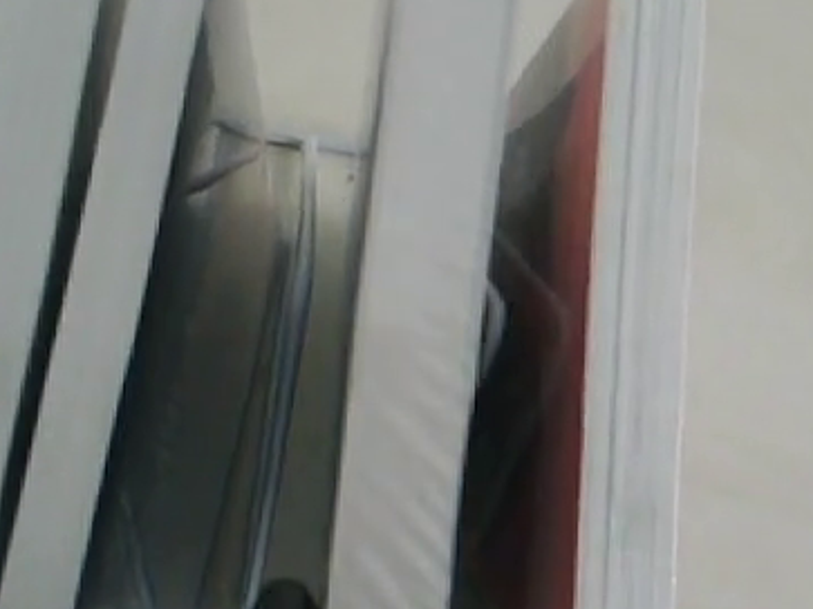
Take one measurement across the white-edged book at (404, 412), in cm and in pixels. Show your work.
Actual size ≈ 1.1 cm
Opposite edges: (346, 407), (468, 419)
Size in pixels = sqrt((468 - 346)^2 + (419 - 407)^2) = 123 px
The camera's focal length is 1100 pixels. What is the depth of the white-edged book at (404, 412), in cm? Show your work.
Distance = focal length * actual size / size in pixels = 1100 * 1.1 / 123 = 9.8 cm
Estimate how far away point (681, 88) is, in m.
0.179
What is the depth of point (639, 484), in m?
0.168
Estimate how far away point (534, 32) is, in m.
0.409
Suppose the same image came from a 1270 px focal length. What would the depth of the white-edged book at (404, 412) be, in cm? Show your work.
Distance = focal length * actual size / size in pixels = 1270 * 1.1 / 123 = 11.4 cm
